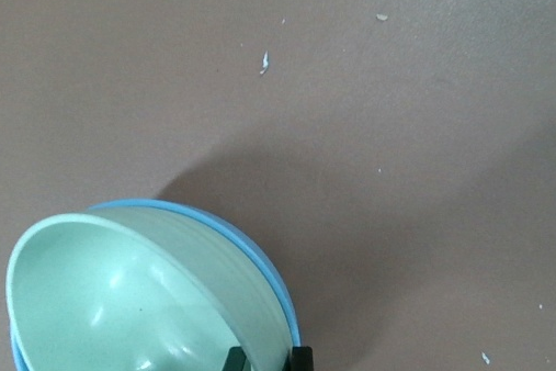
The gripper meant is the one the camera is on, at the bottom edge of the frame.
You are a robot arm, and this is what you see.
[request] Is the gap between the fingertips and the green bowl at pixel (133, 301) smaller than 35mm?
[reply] No
